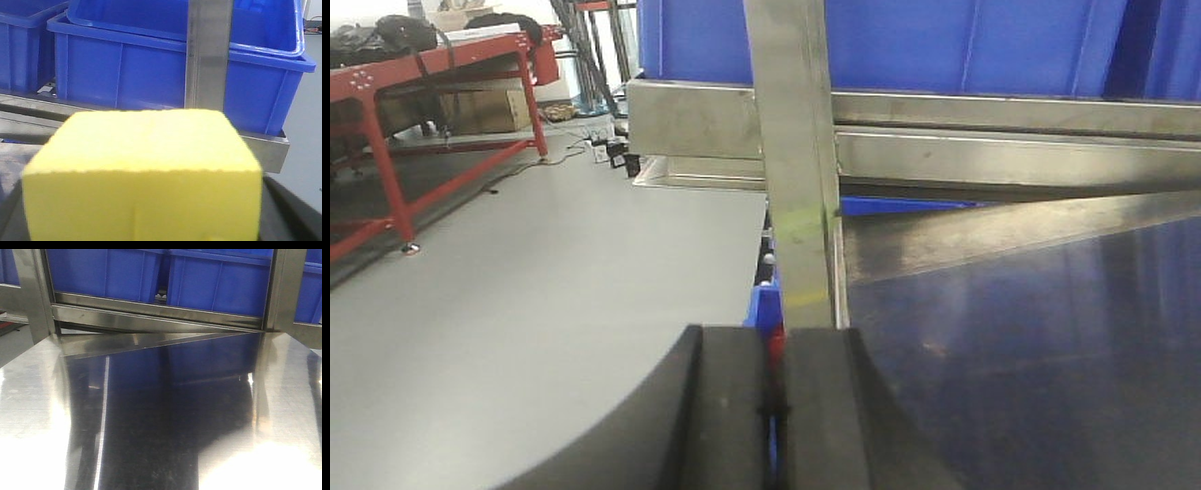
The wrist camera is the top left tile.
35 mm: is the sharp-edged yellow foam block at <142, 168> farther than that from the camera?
Yes.
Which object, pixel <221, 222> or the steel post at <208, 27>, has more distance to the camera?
The steel post at <208, 27>.
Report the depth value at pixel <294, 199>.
99 mm.
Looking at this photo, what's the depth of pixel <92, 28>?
600 mm.
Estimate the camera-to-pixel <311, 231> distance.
81 mm.
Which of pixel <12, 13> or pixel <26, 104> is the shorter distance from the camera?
Pixel <26, 104>.
